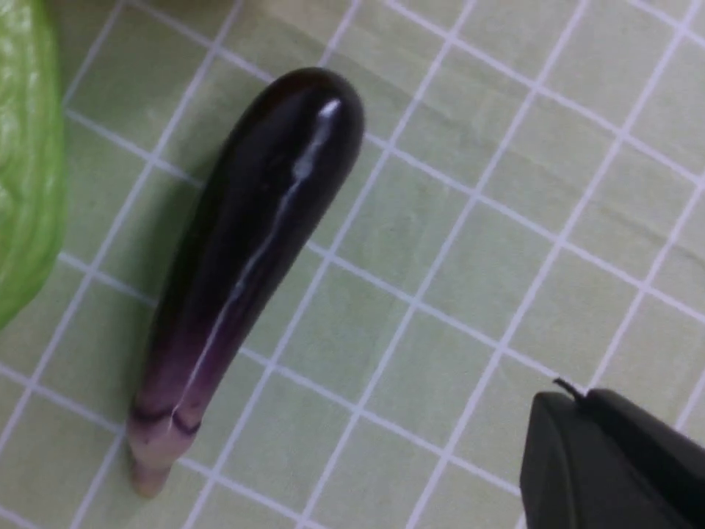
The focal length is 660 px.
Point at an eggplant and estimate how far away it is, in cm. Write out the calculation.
Pixel: (253, 257)
Edge pixels: (125, 434), (336, 73)
Span in pixels = sqrt((336 - 125)^2 + (434 - 73)^2) = 418 px
Real span ≈ 14.6 cm
Depth = focal length * real span / span in pixels = 660 * 14.6 / 418 = 23.1 cm
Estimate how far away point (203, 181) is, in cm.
26.3
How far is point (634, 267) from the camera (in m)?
0.269
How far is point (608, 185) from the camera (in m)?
0.269
